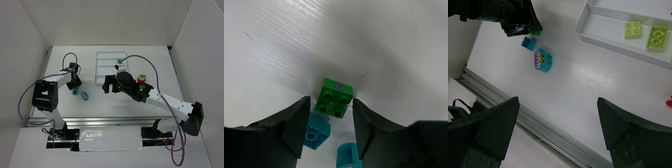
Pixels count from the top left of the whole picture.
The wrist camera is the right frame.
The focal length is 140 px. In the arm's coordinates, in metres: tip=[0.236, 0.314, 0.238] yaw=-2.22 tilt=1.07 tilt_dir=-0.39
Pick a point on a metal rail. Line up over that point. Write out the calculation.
Metal rail: at (552, 133)
Going straight down, the gripper lands at: (597, 101)
Offset right in the picture ~ -0.133 m
Offset up in the picture ~ -0.091 m
Picture right, in the arm's axes = (cos(yaw), sin(yaw)) = (cos(-2.22), sin(-2.22)) = (-0.605, -0.797)
Picture up, in the arm's axes = (-sin(yaw), cos(yaw)) = (0.797, -0.605)
Move = offset right * picture right + offset up * picture up = -0.133 * (-0.605, -0.797) + (-0.091) * (0.797, -0.605) = (0.008, 0.161) m
Target = tip + move = (0.236, 0.314) + (0.008, 0.161) = (0.244, 0.475) m
Distance to move = sqrt(0.008**2 + 0.161**2) = 0.161 m
Already lined up (within 0.02 m)? 0.161 >= 0.02, so no
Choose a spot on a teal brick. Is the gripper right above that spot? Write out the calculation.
Teal brick: at (528, 42)
Going straight down, the gripper lands at: (597, 101)
Offset right in the picture ~ -0.197 m
Offset up in the picture ~ 0.180 m
Picture right, in the arm's axes = (cos(yaw), sin(yaw)) = (cos(-2.22), sin(-2.22)) = (-0.605, -0.797)
Picture up, in the arm's axes = (-sin(yaw), cos(yaw)) = (0.797, -0.605)
Move = offset right * picture right + offset up * picture up = -0.197 * (-0.605, -0.797) + 0.180 * (0.797, -0.605) = (0.263, 0.048) m
Target = tip + move = (0.236, 0.314) + (0.263, 0.048) = (0.499, 0.362) m
Distance to move = sqrt(0.263**2 + 0.048**2) = 0.267 m
Lined up (within 0.02 m)? 0.267 >= 0.02, so no
